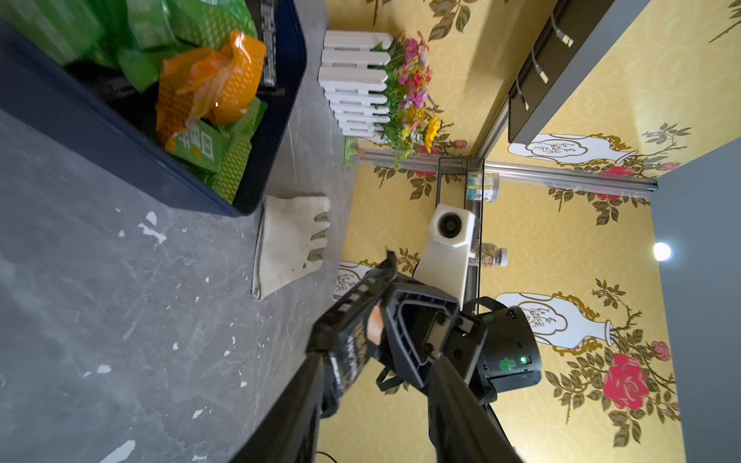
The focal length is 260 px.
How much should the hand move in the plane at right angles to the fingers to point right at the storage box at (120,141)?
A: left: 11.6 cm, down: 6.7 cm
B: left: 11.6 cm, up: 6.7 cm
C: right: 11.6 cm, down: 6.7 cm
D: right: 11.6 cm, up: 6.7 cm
B
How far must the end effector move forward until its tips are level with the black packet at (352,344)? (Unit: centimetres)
2.0 cm.
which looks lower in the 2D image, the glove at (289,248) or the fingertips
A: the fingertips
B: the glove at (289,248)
A
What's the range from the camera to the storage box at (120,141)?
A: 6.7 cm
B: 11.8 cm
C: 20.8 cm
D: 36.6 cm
B
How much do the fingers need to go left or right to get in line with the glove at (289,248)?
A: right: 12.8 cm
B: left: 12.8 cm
B
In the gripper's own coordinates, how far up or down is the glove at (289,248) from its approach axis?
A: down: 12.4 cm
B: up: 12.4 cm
A
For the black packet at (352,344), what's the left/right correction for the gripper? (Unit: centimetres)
Left: 0.9 cm.
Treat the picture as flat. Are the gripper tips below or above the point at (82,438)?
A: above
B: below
A
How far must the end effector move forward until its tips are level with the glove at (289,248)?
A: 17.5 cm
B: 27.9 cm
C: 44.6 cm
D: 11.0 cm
B
